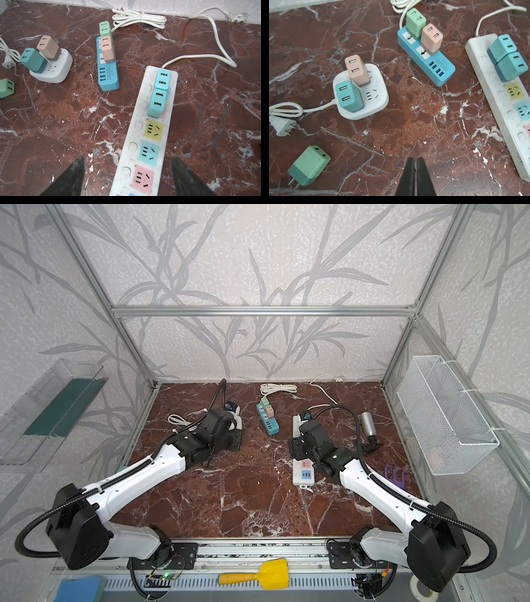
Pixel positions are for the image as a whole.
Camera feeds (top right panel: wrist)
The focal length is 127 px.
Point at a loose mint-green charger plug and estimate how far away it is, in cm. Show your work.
Location: (309, 165)
Opposite edges: (296, 159), (317, 177)
Span in the image = sqrt((317 - 296)^2 + (177 - 159)^2) = 28 px
Real span ≈ 4.5 cm
Depth = focal length * real span / span in the image = 127 * 4.5 / 28 = 20.4 cm
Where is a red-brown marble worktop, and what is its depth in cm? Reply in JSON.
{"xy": [431, 129], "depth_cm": 27.2}
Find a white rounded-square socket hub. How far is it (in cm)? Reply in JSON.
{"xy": [380, 102], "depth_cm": 25.3}
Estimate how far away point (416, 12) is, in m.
0.267
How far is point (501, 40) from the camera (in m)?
0.259
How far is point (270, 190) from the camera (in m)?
0.225
